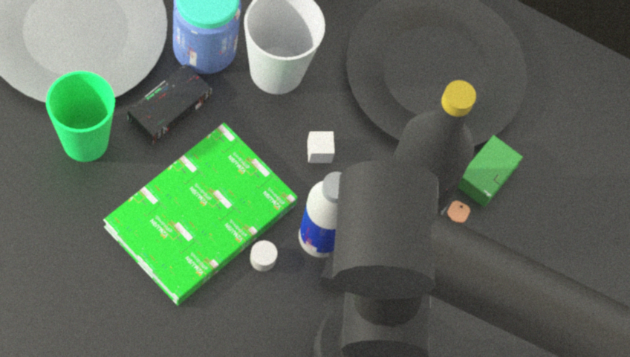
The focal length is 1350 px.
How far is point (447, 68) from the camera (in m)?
1.633
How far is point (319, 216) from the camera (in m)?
1.427
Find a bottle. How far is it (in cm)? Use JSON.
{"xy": [321, 217], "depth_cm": 142.6}
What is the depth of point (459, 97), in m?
1.283
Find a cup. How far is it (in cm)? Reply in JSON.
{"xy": [82, 111], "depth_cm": 153.6}
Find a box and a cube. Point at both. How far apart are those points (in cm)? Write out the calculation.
Box: pixel (489, 170), depth ≈ 155.7 cm
Cube: pixel (320, 146), depth ≈ 155.0 cm
Difference across the image ≈ 19.7 cm
Depth difference = 155.7 - 155.0 = 0.7 cm
Straight-line distance = √(difference across the image² + depth difference²) = √(19.7² + 0.7²) = 19.7 cm
